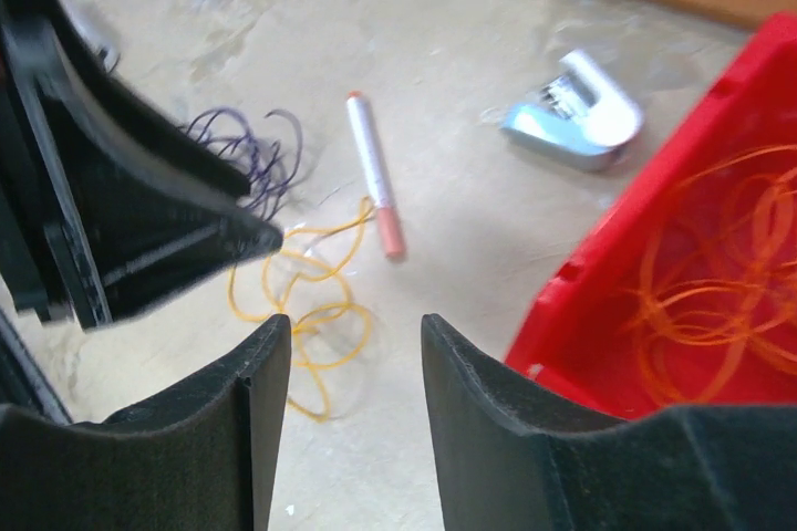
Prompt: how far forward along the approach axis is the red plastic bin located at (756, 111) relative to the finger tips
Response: 8.8 centimeters.

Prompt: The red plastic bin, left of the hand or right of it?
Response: Right.

